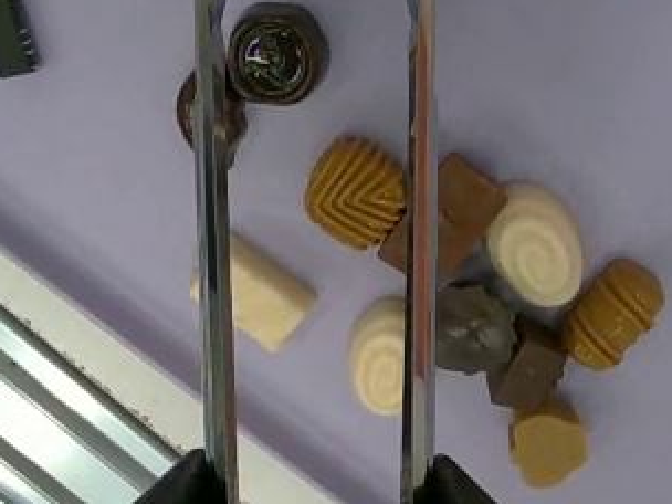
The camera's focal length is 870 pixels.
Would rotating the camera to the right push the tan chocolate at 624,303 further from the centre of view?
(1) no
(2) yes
(1) no
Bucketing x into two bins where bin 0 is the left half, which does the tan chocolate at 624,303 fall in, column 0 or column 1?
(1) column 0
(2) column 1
(2) column 1
